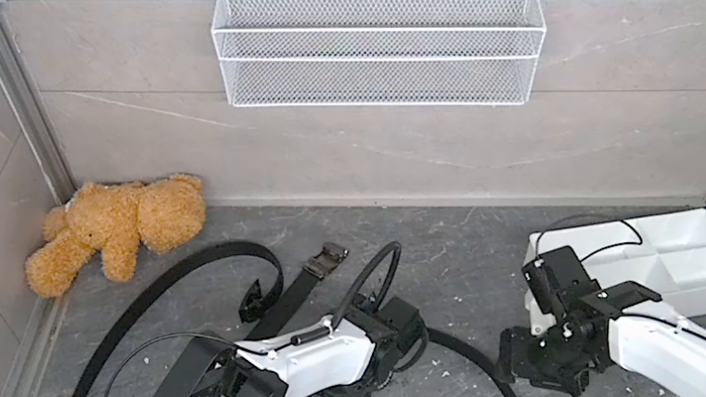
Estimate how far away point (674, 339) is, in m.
0.598
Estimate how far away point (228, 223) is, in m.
1.212
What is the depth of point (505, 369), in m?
0.850
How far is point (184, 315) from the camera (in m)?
1.080
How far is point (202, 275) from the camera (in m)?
1.135
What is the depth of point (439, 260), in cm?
115.6
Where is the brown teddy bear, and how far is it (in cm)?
(160, 214), 108.1 cm
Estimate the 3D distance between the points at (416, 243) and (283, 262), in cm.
23.1
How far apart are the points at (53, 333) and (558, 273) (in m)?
0.794
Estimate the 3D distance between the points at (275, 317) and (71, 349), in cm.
31.5
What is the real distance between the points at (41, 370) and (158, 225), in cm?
28.1
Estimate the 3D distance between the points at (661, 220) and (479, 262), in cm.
30.6
